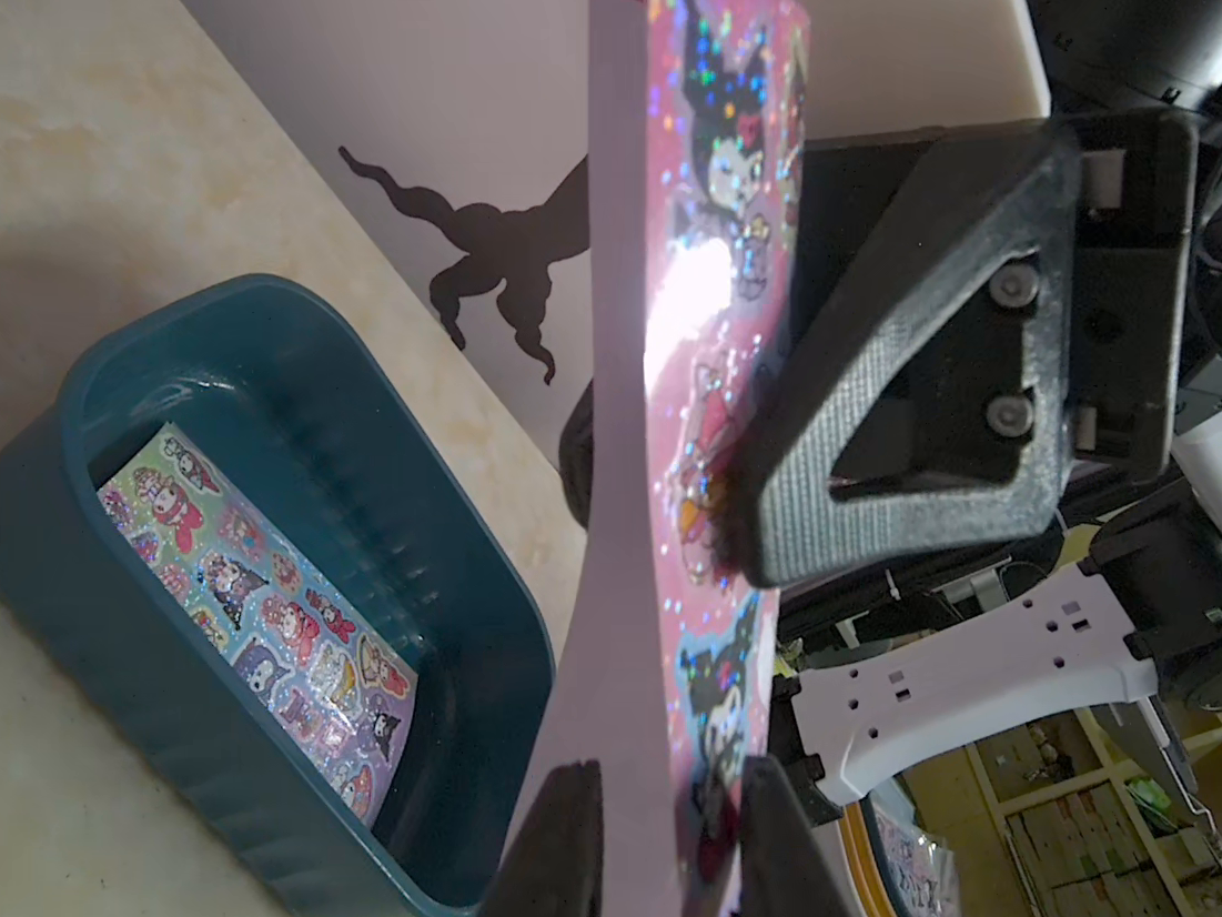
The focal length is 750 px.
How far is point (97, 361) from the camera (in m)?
0.230
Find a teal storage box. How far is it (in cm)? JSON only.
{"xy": [243, 362], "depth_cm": 34.5}
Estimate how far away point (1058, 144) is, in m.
0.117
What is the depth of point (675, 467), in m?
0.081
